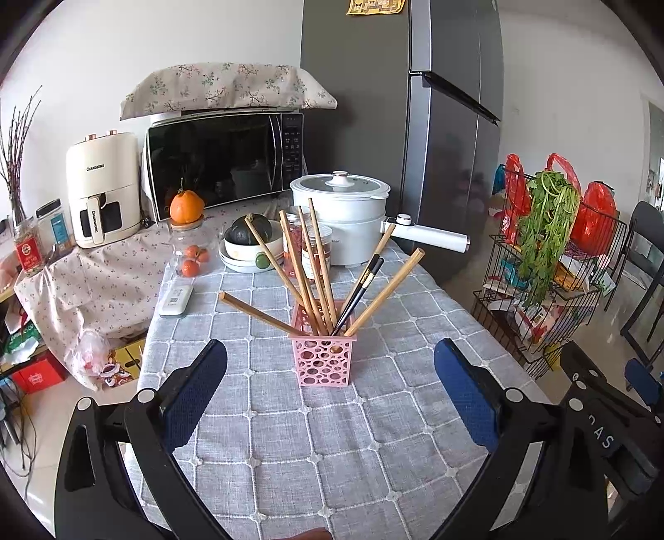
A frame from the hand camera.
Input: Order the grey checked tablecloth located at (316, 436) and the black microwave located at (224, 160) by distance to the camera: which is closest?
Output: the grey checked tablecloth
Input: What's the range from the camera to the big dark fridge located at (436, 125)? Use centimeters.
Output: about 57.8 centimeters
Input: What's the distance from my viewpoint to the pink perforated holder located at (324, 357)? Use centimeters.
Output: about 29.3 centimeters
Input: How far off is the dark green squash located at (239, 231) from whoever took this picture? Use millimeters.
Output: about 535 millimeters
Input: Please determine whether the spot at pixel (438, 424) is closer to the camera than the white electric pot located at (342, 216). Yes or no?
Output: yes
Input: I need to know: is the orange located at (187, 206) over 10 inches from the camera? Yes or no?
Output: yes
